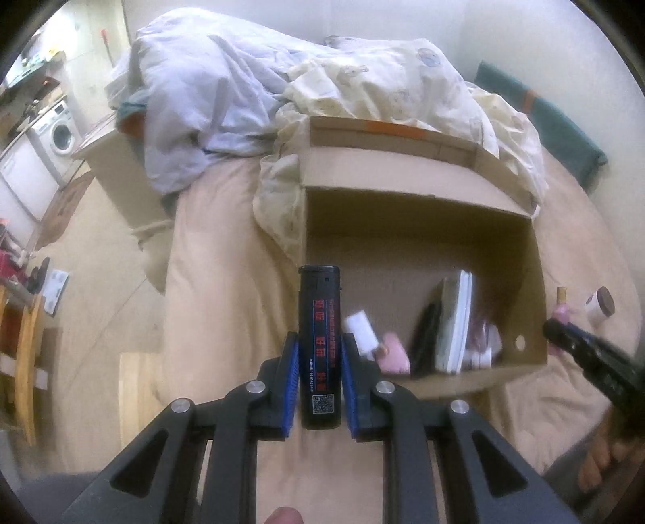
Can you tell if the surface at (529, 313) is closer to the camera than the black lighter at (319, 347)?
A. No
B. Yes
A
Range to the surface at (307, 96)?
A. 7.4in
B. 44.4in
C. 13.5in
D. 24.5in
C
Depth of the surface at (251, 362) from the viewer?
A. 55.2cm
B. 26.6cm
B
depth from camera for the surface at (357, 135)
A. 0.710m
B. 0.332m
B
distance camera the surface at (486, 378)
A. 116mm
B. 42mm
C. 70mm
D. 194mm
D
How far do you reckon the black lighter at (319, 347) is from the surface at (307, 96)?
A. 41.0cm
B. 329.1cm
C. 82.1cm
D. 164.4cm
A
